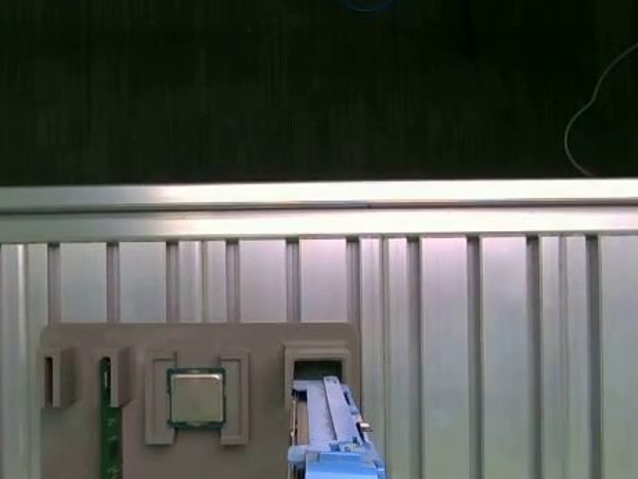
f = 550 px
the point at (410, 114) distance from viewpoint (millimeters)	1208
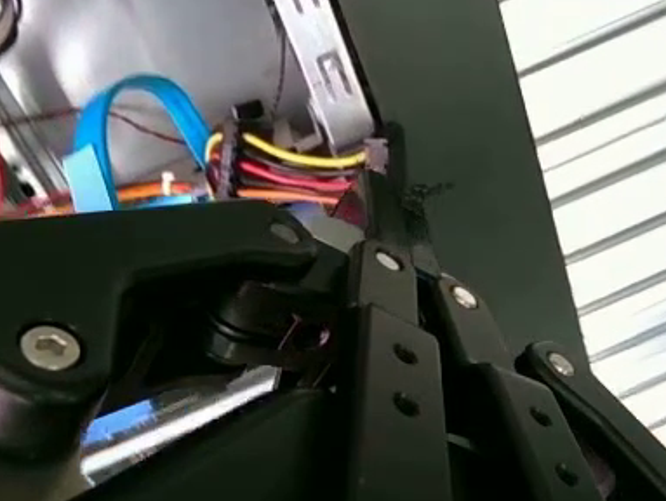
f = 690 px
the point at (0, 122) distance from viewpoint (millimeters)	313
